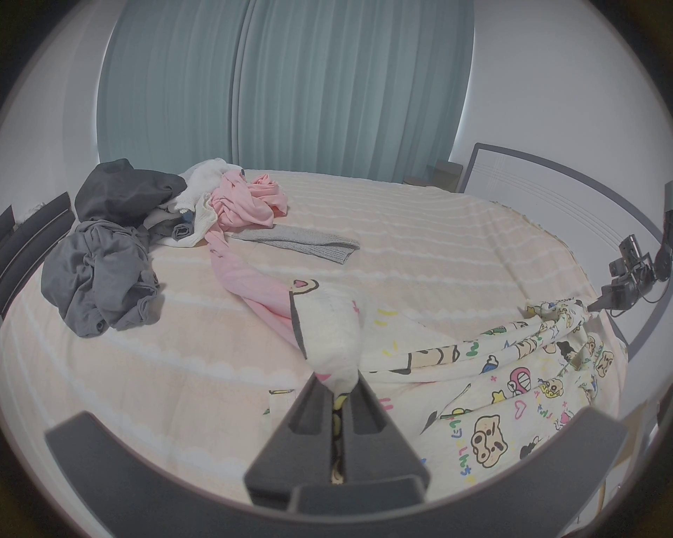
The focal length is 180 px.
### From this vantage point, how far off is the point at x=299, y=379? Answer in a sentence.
That's 14.0 centimeters.

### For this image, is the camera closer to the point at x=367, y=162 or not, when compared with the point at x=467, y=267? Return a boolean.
False

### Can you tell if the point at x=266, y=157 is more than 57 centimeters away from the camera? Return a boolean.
True

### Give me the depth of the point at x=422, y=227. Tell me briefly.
Depth: 48.5 centimeters.

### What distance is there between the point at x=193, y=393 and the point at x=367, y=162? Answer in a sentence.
The distance is about 150.3 centimeters.

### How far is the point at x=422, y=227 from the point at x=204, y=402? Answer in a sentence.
That's roughly 56.9 centimeters.

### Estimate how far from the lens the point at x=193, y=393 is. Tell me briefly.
10.9 centimeters from the camera.

